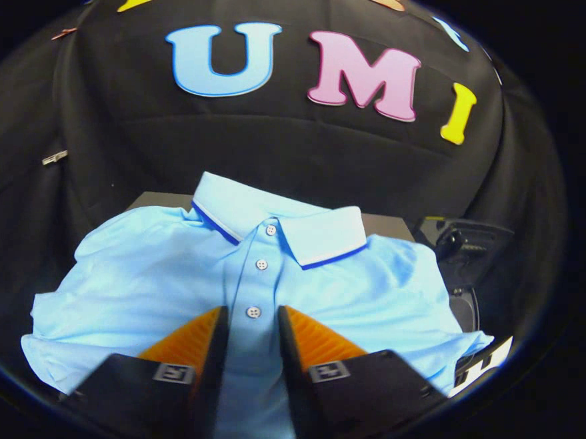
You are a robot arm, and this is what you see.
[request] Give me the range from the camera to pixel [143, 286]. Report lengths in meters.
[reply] 0.133 meters
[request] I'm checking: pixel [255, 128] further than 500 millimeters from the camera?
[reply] Yep
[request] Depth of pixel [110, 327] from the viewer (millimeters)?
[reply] 90 millimeters
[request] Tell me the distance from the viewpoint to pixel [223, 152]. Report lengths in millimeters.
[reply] 636 millimeters
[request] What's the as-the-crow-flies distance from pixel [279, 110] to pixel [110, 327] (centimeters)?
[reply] 67.5 centimeters
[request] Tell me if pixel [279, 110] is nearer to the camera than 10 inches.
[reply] Nope
